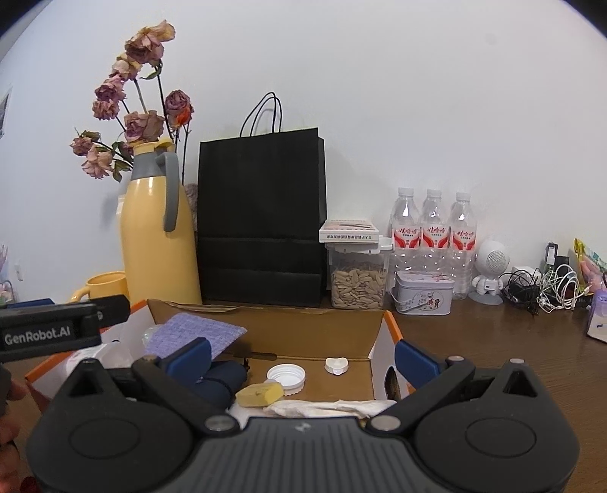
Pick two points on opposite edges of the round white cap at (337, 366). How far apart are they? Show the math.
Actual size ≈ 2.8 cm
Edges: (324, 366), (348, 366)
Size in pixels = 348 - 324 = 24 px
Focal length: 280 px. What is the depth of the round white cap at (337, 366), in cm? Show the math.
Depth = focal length * actual size / size in pixels = 280 * 2.8 / 24 = 32.7 cm
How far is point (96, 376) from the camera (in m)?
0.06
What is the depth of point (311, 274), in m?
0.51
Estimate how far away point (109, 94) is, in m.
0.36
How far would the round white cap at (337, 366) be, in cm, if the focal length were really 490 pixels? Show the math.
Depth = focal length * actual size / size in pixels = 490 * 2.8 / 24 = 57.2 cm
